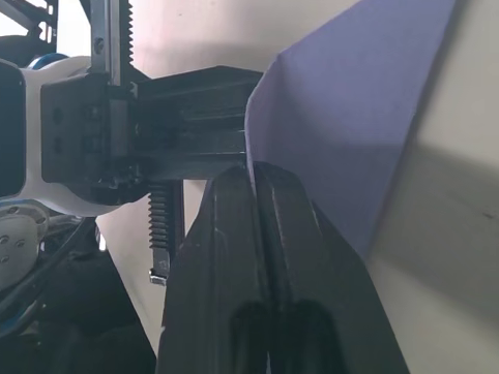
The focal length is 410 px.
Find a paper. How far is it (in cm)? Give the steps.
Position in the image: (332, 110)
Edges: (291, 47), (420, 92)
Size in pixels = sqrt((420 - 291)^2 + (92 - 47)^2) = 137 px
Real size: about 3.5 cm
Depth = focal length * real size / size in pixels = 410 * 3.5 / 137 = 10.5 cm
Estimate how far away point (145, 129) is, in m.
0.143
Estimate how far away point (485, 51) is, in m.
0.082
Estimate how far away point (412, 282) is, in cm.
9.6
